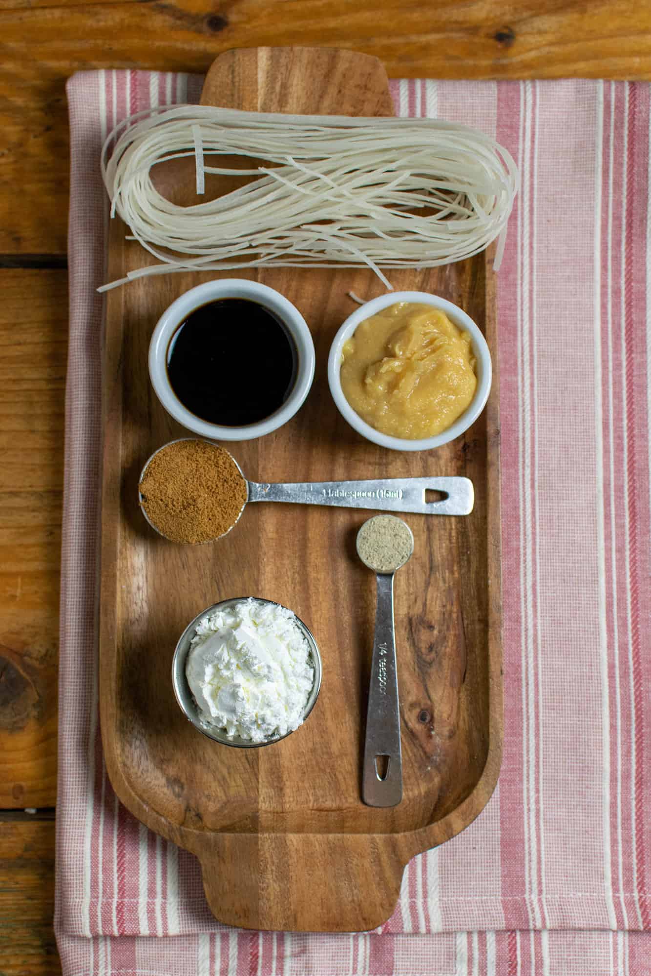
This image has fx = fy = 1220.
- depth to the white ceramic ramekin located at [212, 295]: 48.4 centimeters
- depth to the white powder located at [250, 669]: 45.6 centimeters
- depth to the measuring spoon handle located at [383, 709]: 48.5 centimeters
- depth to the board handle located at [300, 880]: 47.7 centimeters
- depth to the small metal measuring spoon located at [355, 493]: 49.2 centimeters
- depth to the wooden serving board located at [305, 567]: 49.6 centimeters
